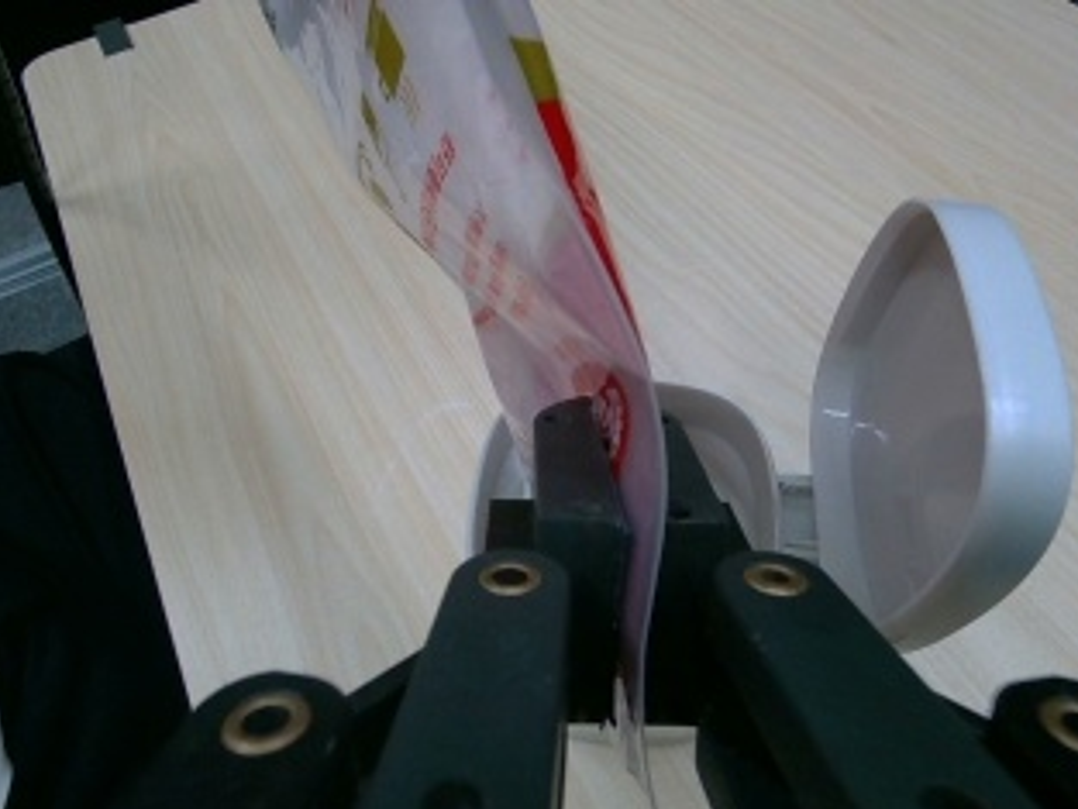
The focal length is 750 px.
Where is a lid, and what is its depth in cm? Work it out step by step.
Location: (941, 401)
Endpoints: (919, 203), (957, 625)
Apparent span = sqrt((957 - 919)^2 + (625 - 203)^2) = 424 px
Physical span ≈ 7.2 cm
Distance from the camera = focal length * physical span / apparent span = 750 * 7.2 / 424 = 12.7 cm
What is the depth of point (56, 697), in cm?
33.5
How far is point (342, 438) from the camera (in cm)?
32.3
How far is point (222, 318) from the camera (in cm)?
36.8
